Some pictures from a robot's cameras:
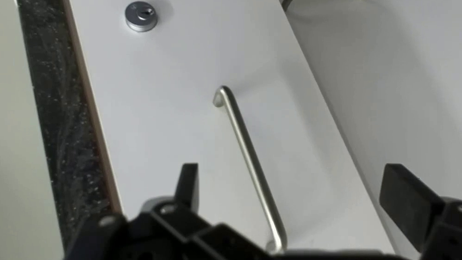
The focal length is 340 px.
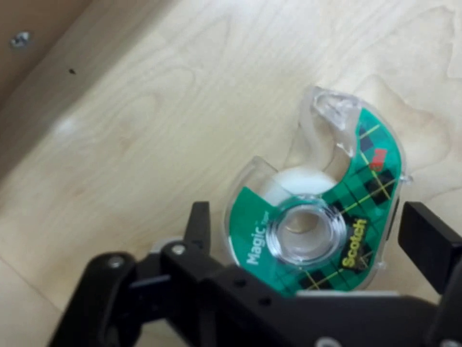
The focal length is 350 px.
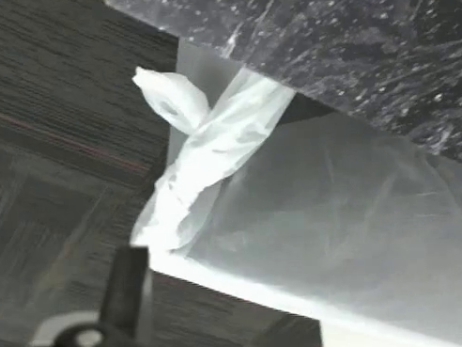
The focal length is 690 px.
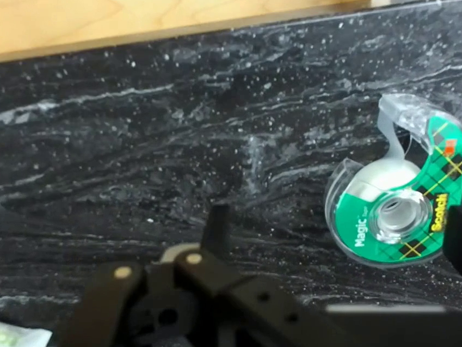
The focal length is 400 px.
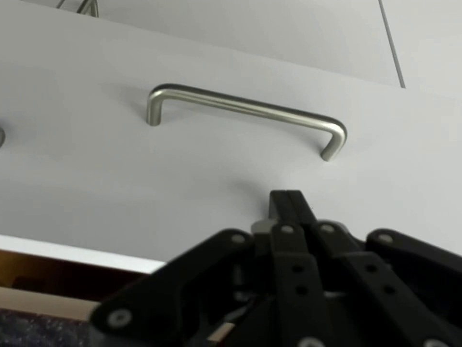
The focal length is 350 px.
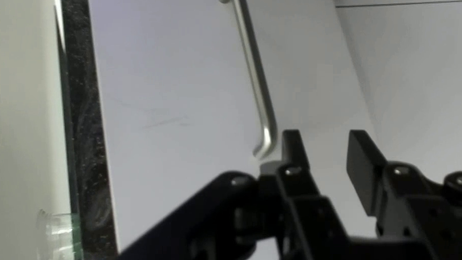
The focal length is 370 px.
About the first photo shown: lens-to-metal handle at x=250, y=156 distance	198 millimetres.
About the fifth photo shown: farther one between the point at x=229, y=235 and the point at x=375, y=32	The point at x=375, y=32.
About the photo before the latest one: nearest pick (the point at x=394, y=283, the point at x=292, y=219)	The point at x=394, y=283.
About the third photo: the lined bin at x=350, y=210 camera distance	721 millimetres.
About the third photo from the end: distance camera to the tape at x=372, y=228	217 millimetres.
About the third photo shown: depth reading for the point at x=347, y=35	332 millimetres.
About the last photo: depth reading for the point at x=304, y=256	83 millimetres.
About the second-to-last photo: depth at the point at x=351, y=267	99 millimetres.
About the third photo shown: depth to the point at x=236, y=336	2604 millimetres.
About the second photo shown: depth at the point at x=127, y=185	183 millimetres.
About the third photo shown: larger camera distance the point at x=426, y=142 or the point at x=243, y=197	The point at x=243, y=197.
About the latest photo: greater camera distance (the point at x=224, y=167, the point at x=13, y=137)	The point at x=13, y=137.
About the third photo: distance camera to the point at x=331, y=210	713 millimetres.
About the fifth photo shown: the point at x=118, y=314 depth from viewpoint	86 millimetres.
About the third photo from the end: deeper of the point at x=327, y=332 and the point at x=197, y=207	The point at x=197, y=207.
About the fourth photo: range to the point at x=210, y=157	218 millimetres.
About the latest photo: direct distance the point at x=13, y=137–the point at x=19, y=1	437 millimetres.
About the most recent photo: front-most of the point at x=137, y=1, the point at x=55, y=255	The point at x=137, y=1.
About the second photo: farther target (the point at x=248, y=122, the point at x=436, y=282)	The point at x=248, y=122.
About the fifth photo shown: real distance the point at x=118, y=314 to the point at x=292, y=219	75 millimetres.
